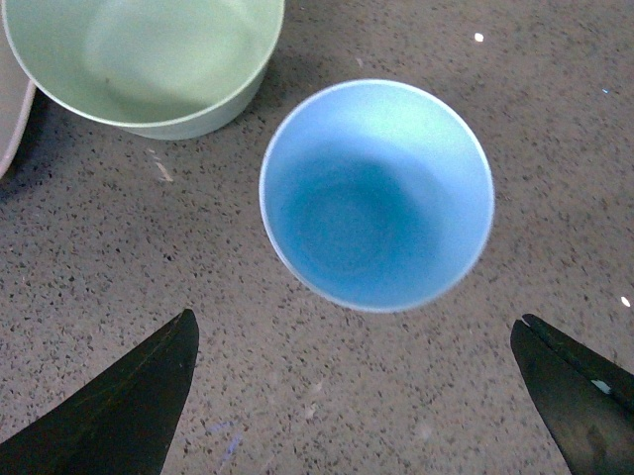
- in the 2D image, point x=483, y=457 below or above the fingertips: below
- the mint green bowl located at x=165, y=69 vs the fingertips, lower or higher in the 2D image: higher
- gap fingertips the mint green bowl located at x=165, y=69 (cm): 18
